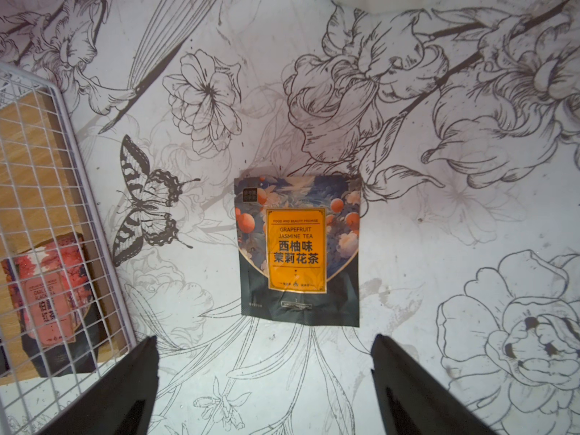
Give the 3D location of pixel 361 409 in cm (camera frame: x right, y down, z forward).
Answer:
(4.6, 11.7, 16.9)

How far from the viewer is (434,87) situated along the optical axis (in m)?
0.148

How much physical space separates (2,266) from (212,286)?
6.70 inches

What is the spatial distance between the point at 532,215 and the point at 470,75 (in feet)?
0.264

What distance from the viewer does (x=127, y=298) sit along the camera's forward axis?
0.178m

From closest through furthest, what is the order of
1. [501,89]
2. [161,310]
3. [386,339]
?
[386,339]
[501,89]
[161,310]

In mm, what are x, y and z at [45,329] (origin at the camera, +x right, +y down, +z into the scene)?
(-180, 77, 162)

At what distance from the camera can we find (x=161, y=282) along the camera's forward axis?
0.570ft

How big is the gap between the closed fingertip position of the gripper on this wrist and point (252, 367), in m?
0.094

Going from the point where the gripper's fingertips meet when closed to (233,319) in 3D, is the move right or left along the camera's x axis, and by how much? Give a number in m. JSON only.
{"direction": "left", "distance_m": 0.031}

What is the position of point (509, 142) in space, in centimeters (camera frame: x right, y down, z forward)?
(12.0, -3.9, 14.8)

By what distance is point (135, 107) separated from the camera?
0.163 m

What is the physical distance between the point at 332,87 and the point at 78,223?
194 millimetres

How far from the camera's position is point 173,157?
16.4cm

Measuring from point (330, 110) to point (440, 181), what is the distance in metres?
0.076

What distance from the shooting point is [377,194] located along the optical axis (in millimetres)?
156

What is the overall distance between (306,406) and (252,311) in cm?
7.1

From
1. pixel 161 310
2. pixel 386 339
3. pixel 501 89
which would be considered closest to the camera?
pixel 386 339

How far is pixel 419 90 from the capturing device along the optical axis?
14.9 cm

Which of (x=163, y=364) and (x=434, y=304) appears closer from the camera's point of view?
(x=434, y=304)

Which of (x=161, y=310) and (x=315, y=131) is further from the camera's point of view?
(x=161, y=310)

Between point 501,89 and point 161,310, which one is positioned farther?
point 161,310

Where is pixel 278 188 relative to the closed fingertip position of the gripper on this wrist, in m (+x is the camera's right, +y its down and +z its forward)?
(0.002, -0.067, 0.062)

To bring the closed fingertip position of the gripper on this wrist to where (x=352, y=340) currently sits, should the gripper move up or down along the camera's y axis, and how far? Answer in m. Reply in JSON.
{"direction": "down", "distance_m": 0.025}

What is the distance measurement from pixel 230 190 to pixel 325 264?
0.253 ft

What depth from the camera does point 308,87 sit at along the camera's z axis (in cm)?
15.3

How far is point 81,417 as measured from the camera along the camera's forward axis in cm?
5.6
